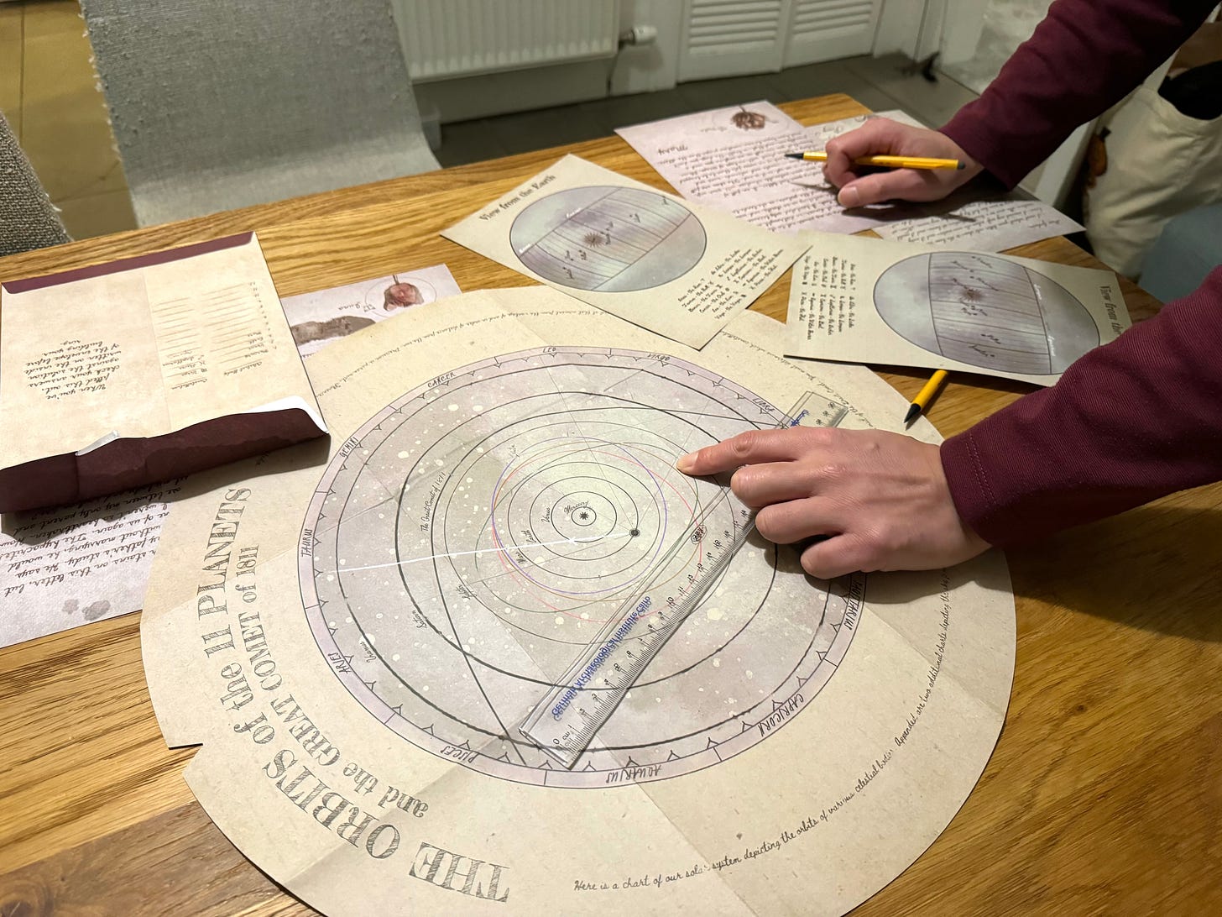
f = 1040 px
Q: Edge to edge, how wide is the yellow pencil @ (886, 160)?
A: 7 millimeters.
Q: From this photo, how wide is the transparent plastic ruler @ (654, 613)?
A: 31 millimeters.
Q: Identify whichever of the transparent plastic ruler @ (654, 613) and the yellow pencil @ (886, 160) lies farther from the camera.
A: The yellow pencil.
